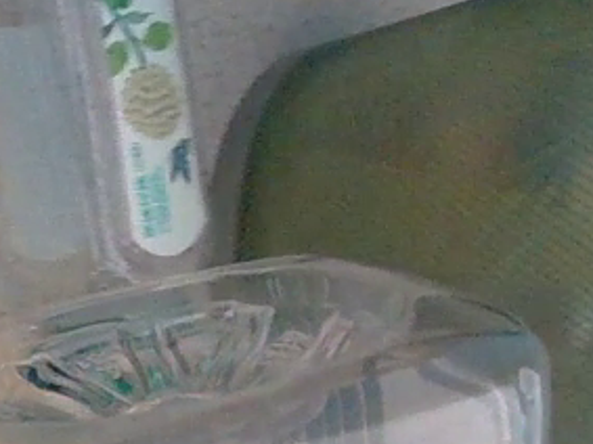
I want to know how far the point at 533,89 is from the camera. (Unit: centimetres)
Around 27.1 cm

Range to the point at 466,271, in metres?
Around 0.267 m

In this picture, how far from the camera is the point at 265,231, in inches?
Around 12.8 in

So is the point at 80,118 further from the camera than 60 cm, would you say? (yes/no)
No

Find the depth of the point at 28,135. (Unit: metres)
Around 0.276 m

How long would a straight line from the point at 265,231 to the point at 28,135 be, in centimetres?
Around 9.8 cm

